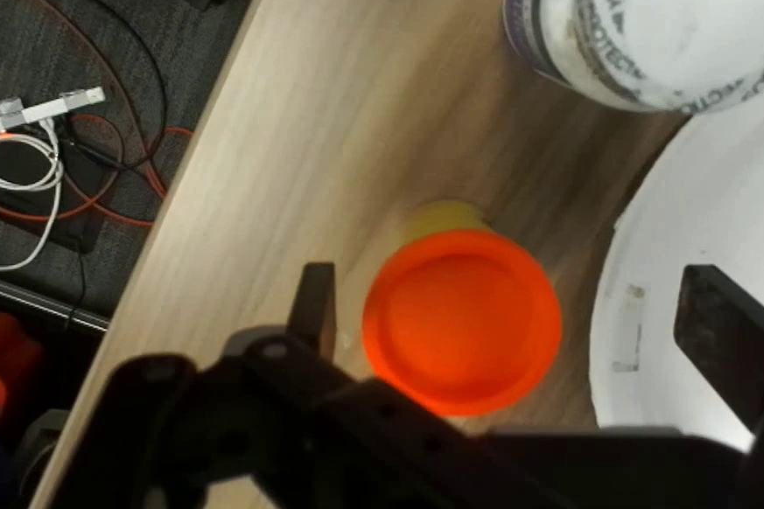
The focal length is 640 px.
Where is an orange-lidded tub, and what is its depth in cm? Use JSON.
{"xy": [461, 322], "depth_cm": 16.5}
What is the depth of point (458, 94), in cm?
20.0
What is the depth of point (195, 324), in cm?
22.5
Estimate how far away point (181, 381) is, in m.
0.10
